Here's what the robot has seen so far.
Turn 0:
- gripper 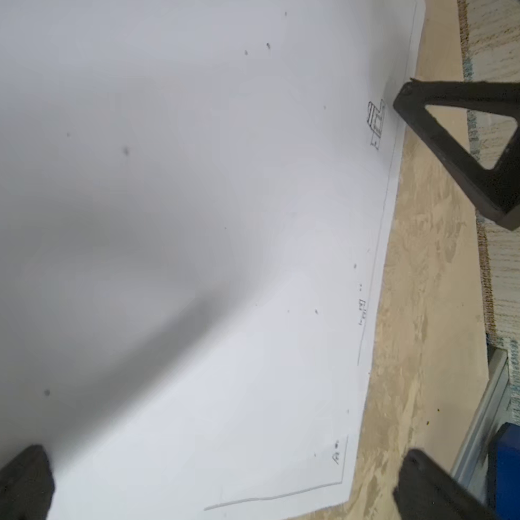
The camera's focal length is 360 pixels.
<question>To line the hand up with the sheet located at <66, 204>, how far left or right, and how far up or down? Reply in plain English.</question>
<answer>4.2 centimetres left and 5.9 centimetres up in the end effector's frame.</answer>
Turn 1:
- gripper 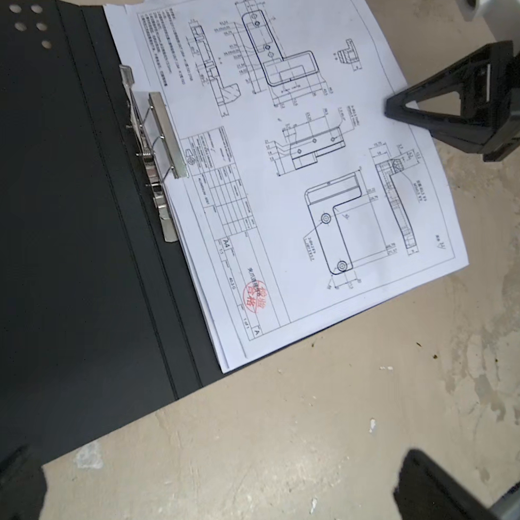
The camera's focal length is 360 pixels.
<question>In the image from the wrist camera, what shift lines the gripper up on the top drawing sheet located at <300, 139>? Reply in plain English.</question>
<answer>Adjust 7.0 centimetres right and 3.9 centimetres up.</answer>
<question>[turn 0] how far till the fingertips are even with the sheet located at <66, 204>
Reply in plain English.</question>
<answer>The sheet located at <66, 204>: 3.2 centimetres.</answer>
